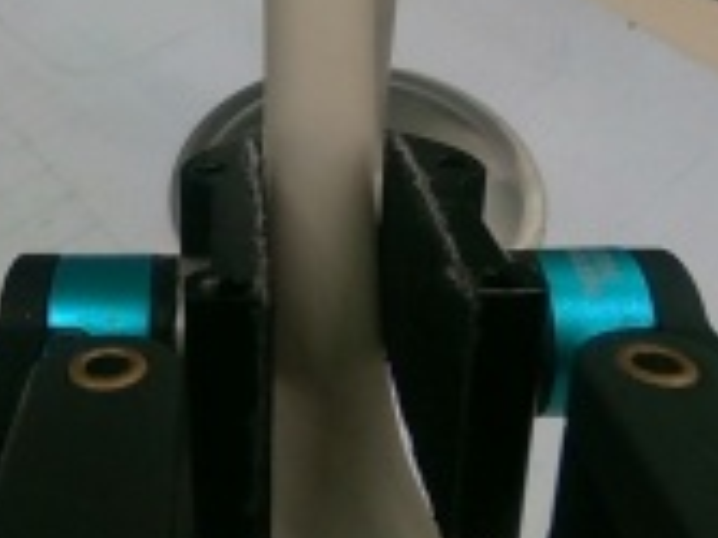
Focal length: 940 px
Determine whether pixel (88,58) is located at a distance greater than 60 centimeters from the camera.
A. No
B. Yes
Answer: A.
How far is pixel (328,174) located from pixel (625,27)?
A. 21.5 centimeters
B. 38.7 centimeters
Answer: B.
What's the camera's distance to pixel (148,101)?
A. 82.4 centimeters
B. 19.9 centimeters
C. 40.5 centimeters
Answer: C.
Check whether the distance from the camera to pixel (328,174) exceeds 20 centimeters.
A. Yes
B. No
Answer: B.
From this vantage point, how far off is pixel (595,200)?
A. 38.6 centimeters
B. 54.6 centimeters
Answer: A.
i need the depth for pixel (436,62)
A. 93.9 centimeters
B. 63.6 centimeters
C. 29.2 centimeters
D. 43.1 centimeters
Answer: D.
